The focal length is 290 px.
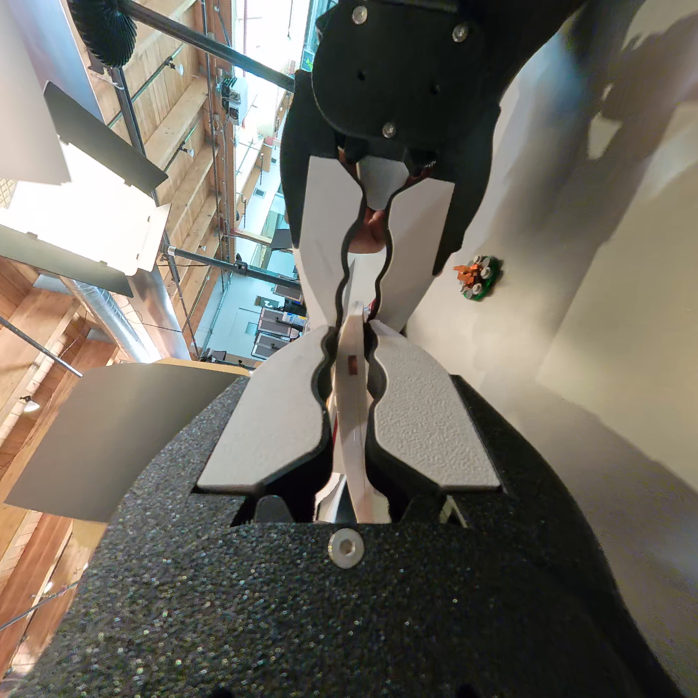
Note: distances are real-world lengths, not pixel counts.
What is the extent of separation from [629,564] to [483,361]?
11.0 cm

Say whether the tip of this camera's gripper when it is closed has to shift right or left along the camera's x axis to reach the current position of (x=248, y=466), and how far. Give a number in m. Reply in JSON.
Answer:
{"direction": "left", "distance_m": 0.022}

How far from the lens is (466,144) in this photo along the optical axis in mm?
127

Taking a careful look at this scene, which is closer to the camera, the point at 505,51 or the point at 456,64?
the point at 456,64

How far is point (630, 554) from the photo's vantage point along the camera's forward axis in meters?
0.097

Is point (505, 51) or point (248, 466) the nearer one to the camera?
point (248, 466)

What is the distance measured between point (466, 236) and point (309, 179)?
16.1 centimetres

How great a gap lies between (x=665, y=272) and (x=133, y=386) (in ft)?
2.513

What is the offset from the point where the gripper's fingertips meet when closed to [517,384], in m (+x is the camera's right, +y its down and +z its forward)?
(0.092, 0.029, 0.015)

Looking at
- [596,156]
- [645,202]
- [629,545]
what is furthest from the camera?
[596,156]

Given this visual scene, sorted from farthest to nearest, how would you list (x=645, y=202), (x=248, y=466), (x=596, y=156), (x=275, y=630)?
1. (x=596, y=156)
2. (x=645, y=202)
3. (x=248, y=466)
4. (x=275, y=630)

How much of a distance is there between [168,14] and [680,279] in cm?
588.4

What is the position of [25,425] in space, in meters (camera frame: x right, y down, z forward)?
(-3.679, 0.875, 3.332)

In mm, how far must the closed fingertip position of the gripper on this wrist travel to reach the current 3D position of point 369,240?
74

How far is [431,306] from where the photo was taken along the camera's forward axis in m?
0.272

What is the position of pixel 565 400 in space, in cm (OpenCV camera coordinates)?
(9.7, 2.3, 13.1)

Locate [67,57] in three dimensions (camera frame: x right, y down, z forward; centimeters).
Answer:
(-160.5, -165.8, 166.7)

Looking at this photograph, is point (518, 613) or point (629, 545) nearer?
point (518, 613)

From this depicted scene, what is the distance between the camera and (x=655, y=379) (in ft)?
0.337

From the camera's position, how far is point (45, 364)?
3.316 meters

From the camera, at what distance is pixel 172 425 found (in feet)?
1.843

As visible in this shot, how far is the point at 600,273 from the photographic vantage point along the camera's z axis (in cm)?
13.0

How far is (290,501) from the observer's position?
0.232ft

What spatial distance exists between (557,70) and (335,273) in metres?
0.208

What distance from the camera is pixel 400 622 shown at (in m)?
0.042

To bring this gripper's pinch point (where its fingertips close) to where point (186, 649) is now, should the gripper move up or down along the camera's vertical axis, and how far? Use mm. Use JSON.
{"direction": "down", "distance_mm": 50}

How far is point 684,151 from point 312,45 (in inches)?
263.22
